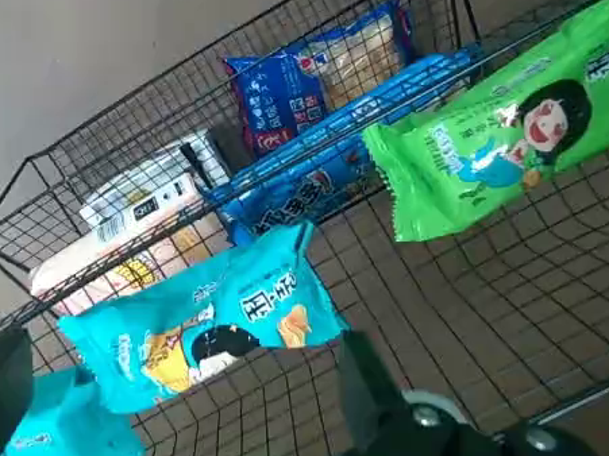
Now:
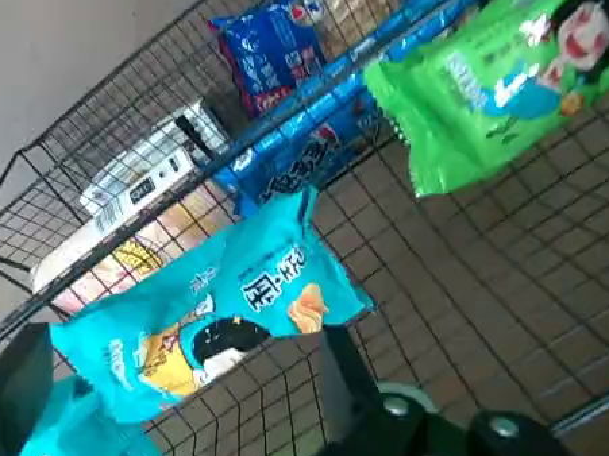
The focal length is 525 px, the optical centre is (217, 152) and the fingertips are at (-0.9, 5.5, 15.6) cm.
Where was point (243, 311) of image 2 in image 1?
[239, 320]
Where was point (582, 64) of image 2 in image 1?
[542, 147]
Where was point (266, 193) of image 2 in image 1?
[260, 225]
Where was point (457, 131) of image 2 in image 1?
[435, 190]
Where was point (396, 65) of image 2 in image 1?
[391, 128]
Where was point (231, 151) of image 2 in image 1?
[234, 184]
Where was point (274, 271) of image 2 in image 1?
[270, 290]
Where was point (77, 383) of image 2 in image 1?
[79, 372]
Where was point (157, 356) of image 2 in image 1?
[160, 352]
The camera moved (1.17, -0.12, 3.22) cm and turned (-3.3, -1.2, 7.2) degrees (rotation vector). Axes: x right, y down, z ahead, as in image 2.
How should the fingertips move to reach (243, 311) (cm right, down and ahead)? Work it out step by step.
In image 1: (239, 320)
Lens distortion: small
Corrected for the turn = (239, 320) rotated by (3.3, 1.2, -7.2) degrees = (268, 283)
Disparity in y = 283 - 311 = -28 px
Pixels from centre = 283 - 152 = 131 px
Depth = (focal length * move down - pixels from centre * move ahead) / disparity = (525 * (-0.12) - 131 * 3.22) / (-28) = (-63 - 421.82) / (-28) = -484.82 / (-28) = 17.3 cm
Right of the camera = (x - centre x) * depth / focal length = (243 - 217) * 17.3 / 525 = 0.9 cm
Down from the camera = (y - centre y) * depth / focal length = (311 - 152) * 17.3 / 525 = 5.2 cm
Offset = (right, down, depth) - fingertips = (0.9, 5.2, 17.3) - (-0.9, 5.5, 15.6) = (1.8, -0.3, 1.7) cm
Between the fingers? no
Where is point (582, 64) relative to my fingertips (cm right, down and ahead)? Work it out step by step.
In image 1: (542, 147)
Lens distortion: small
Corrected for the turn = (542, 147) rotated by (3.3, 1.2, -7.2) degrees = (554, 74)
Disparity in x = 554 - 582 = -28 px
Pixels from centre = 554 - 217 = 337 px
Depth = (focal length * move right - pixels from centre * move ahead) / disparity = (525 * 1.17 - 337 * 3.22) / (-28) = (614.25 - 1085.14) / (-28) = -470.89 / (-28) = 16.8 cm
Right of the camera ≈ 11.9 cm
Down from the camera ≈ -2.9 cm
Offset = (right, down, depth) - fingertips = (11.9, -2.9, 16.8) - (-0.9, 5.5, 15.6) = (12.8, -8.4, 1.2) cm
Between the fingers? no
